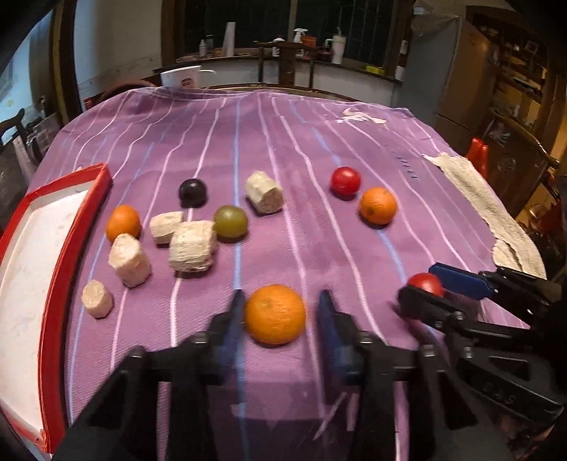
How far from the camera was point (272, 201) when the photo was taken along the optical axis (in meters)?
0.179

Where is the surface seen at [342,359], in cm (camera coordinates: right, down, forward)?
(2.3, 4.5, 7.0)

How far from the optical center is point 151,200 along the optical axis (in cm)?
19.0

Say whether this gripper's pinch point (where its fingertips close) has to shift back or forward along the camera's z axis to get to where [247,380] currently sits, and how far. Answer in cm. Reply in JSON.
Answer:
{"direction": "back", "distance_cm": 2.9}

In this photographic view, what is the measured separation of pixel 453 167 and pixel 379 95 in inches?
62.92

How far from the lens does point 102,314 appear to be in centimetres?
10.6

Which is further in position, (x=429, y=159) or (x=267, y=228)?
(x=429, y=159)

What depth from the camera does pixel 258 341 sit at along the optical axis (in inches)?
4.62

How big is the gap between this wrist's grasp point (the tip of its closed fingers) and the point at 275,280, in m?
0.016

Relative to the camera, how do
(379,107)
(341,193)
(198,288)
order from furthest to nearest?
(379,107) → (341,193) → (198,288)

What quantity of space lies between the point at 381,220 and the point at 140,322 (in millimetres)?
208

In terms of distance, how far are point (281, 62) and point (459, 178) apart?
4.592 ft

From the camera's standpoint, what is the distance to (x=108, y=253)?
0.469 ft

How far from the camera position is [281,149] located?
0.877 feet

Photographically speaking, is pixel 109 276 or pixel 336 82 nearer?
pixel 109 276

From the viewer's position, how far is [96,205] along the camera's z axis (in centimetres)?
16.5

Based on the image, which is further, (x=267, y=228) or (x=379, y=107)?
(x=379, y=107)

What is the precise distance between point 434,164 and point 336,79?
1.454 meters

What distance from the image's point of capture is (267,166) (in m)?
0.239

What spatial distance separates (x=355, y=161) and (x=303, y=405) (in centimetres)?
27.7

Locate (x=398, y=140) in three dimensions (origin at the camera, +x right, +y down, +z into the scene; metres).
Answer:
(0.235, -0.200, 0.365)

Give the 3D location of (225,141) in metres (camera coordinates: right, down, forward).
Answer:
(-0.080, -0.136, 0.278)

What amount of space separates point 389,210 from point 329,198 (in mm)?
61

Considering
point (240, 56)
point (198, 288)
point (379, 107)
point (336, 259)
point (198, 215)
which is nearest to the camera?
point (198, 288)

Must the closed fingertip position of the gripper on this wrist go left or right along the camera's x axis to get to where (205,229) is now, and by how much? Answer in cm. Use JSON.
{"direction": "left", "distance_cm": 5.0}

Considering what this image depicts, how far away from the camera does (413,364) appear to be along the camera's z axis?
0.062 metres

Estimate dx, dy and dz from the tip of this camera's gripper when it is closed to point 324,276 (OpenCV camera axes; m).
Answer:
(0.030, -0.009, 0.017)
